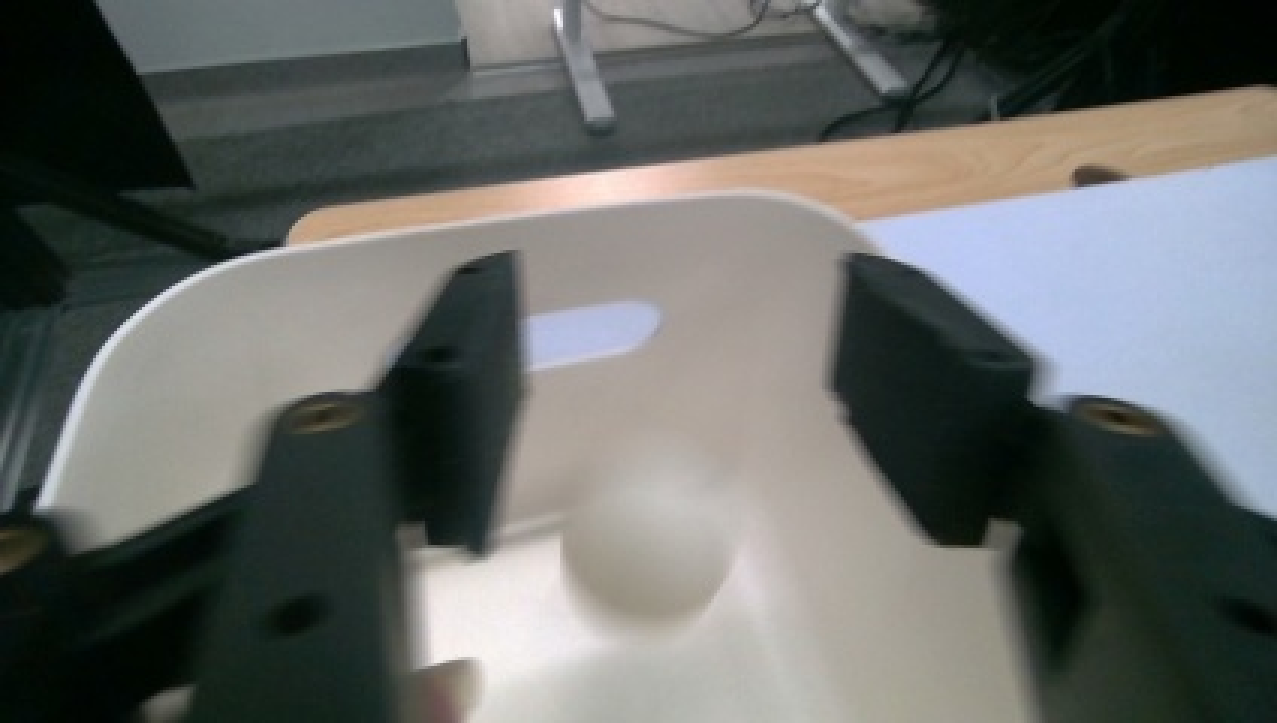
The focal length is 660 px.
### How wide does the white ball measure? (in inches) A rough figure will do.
3 inches

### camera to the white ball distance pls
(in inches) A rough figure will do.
10 inches

